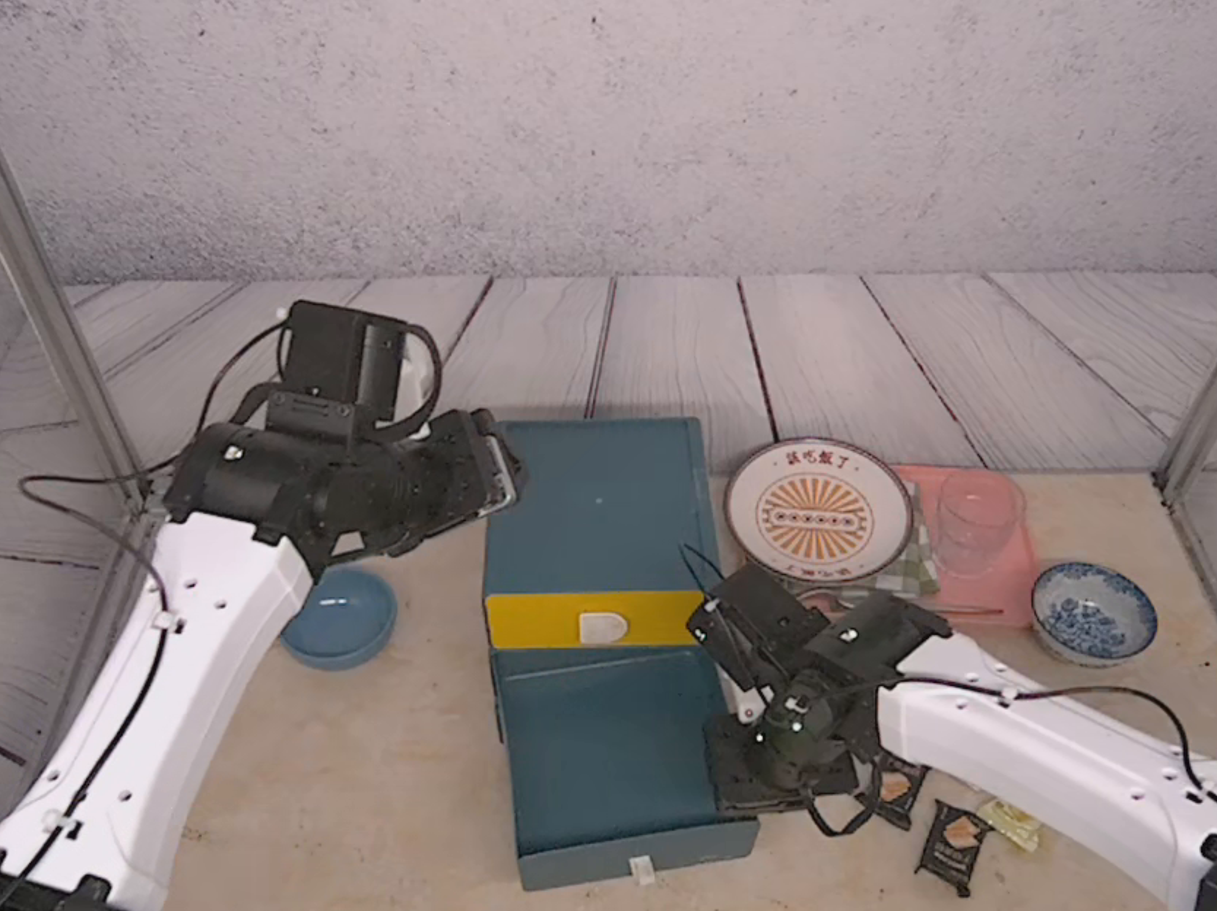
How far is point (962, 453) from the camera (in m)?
1.25
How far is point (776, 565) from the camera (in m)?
1.13
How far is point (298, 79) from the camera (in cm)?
93.6
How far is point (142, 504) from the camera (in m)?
1.25
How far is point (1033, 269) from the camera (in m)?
1.08
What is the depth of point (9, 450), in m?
1.04
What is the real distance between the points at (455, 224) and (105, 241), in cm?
33.1
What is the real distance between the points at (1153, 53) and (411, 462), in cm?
72.5
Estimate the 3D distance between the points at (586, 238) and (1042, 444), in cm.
57.6
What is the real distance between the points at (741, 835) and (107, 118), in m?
0.83
